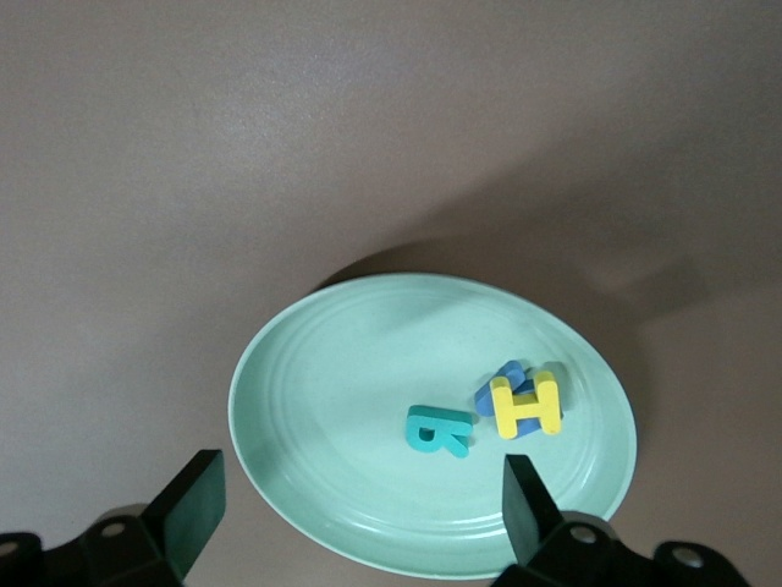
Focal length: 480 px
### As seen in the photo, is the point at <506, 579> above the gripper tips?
No.

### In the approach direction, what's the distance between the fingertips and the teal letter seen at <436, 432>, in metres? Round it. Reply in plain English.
About 0.08m, forward only.

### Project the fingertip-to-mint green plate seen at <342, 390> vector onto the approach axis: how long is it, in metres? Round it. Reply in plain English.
0.09m from the fingertips.

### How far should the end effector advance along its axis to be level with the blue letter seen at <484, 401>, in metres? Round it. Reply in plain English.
0.07m forward.

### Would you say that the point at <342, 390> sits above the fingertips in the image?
Yes.

